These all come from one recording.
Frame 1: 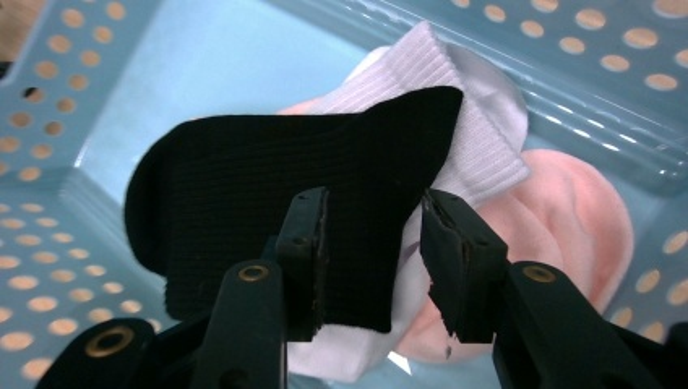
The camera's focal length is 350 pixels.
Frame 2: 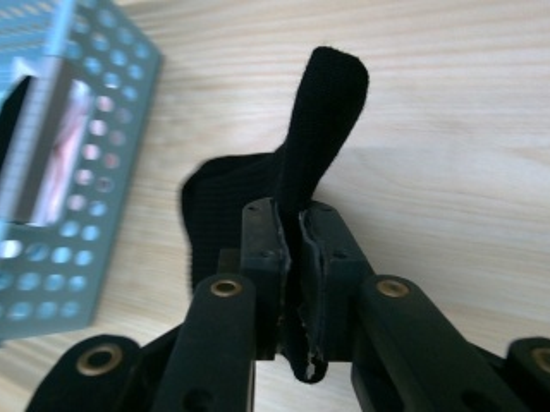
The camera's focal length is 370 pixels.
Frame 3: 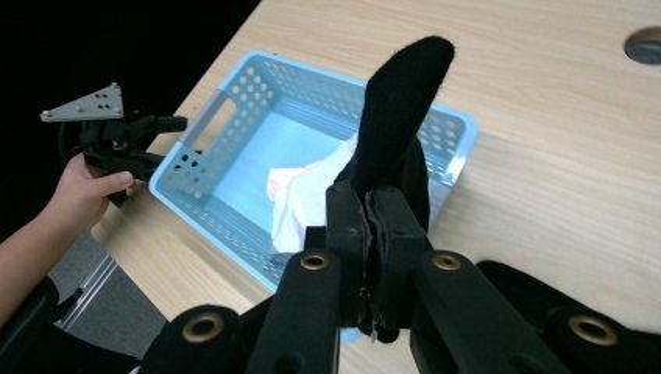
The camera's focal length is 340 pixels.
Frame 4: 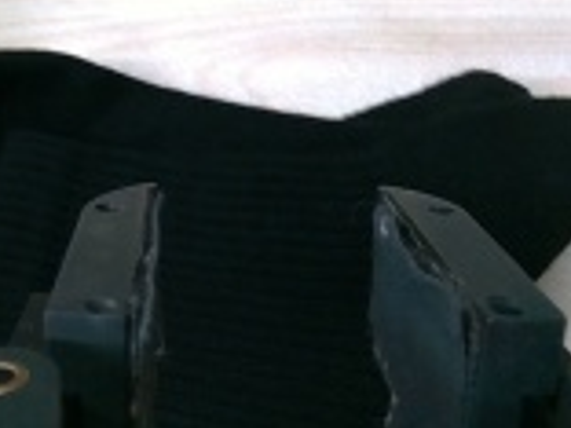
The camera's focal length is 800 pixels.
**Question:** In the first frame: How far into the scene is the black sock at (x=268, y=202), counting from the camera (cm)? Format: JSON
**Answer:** {"result_cm": 14.3}

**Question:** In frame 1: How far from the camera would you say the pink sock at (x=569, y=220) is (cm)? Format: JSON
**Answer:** {"result_cm": 12.7}

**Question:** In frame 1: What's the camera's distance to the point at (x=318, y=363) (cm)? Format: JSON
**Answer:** {"result_cm": 14.9}

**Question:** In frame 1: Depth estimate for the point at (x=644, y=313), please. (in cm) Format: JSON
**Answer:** {"result_cm": 11.0}

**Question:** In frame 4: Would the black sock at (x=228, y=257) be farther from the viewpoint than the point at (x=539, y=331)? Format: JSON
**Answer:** {"result": true}

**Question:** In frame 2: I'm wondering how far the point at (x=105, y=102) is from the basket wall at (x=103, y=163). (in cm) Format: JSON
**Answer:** {"result_cm": 3.6}

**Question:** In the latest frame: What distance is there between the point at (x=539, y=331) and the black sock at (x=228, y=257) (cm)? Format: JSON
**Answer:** {"result_cm": 11.7}

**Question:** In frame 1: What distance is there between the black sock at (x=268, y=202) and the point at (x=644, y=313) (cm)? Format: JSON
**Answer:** {"result_cm": 13.4}

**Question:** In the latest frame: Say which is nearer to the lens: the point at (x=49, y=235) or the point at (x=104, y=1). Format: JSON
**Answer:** {"result": "point at (x=49, y=235)"}

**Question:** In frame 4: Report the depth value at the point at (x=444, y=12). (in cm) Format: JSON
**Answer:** {"result_cm": 20.0}

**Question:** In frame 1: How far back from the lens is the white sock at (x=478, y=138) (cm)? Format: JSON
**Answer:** {"result_cm": 12.4}

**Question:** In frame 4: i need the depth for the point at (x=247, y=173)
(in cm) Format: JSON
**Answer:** {"result_cm": 19.1}

